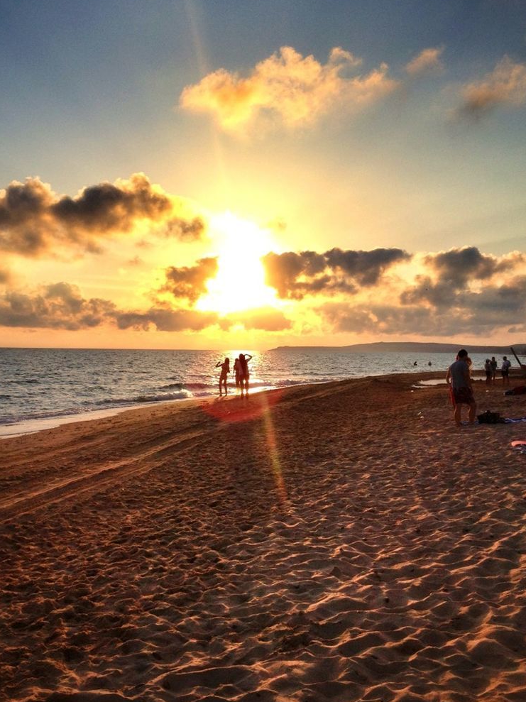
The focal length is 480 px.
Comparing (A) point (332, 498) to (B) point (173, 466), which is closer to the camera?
(A) point (332, 498)

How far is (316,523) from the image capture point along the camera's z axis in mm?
8006

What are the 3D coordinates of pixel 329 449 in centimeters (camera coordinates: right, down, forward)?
(195, 295, 1412)

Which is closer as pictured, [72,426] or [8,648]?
[8,648]

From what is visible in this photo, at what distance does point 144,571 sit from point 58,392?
38.7 m

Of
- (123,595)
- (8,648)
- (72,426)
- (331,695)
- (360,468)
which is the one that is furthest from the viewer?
(72,426)

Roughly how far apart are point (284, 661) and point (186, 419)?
17643 mm

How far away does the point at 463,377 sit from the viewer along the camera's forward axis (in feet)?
49.4

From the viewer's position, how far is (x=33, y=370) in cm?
7181

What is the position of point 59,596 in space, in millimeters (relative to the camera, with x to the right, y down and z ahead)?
(-2592, 3151, 5995)

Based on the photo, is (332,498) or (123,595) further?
(332,498)

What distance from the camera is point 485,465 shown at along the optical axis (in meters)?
10.5

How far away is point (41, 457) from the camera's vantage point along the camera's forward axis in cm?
1474

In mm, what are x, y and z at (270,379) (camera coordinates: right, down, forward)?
(824, 3629, 58191)

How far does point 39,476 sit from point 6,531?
3990 millimetres

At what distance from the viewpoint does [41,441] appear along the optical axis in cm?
1784

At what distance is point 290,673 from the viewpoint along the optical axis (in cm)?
429

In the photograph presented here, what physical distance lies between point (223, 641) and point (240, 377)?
25189 mm

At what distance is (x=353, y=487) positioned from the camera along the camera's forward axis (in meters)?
9.90

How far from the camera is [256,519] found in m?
8.47

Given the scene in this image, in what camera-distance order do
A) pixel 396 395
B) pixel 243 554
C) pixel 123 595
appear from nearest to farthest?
pixel 123 595 < pixel 243 554 < pixel 396 395

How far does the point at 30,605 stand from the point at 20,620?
326 millimetres

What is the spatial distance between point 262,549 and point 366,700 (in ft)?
11.0
